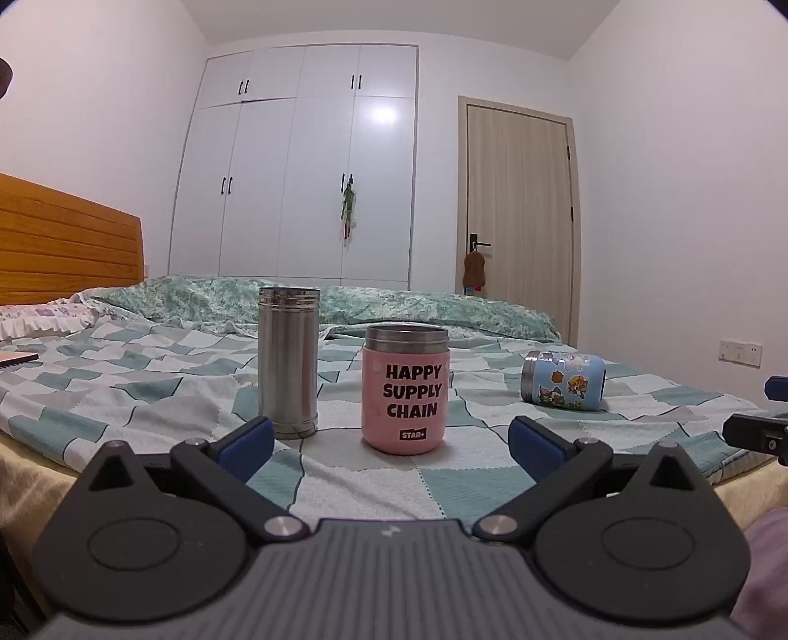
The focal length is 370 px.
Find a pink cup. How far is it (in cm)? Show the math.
Position in the image: (406, 358)
Endpoints: (362, 388), (447, 390)
Span in pixels = sqrt((447 - 362)^2 + (390 - 388)^2) = 85 px
True span ≈ 7.7 cm
Depth = focal length * true span / span in pixels = 370 * 7.7 / 85 = 33.5 cm
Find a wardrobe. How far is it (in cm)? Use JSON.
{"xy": [288, 123], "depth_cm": 225.6}
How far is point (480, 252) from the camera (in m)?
2.377
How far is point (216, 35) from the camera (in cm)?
202.9
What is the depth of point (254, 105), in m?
2.232
